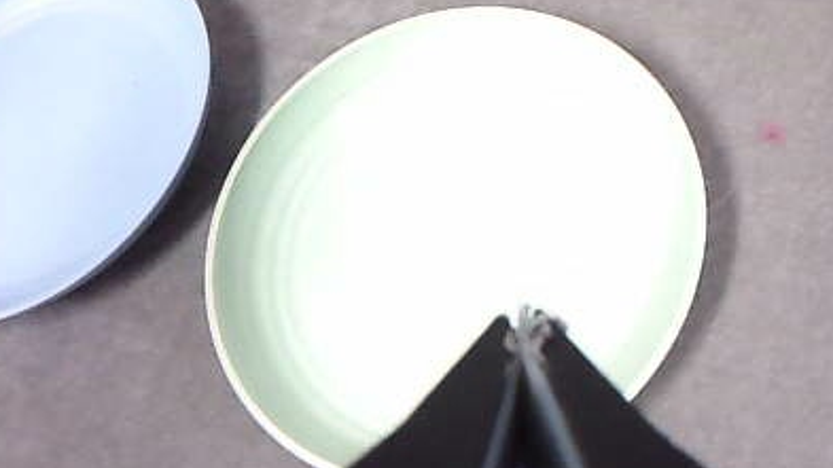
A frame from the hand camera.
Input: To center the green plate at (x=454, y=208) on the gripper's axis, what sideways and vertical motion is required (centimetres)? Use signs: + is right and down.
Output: [-3.3, 9.5]
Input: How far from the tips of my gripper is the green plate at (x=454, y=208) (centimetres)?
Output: 28.1
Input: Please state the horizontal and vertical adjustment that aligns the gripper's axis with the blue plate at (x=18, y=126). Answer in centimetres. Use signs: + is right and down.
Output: [-24.9, 8.4]
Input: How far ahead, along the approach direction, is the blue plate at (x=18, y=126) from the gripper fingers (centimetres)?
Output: 33.4
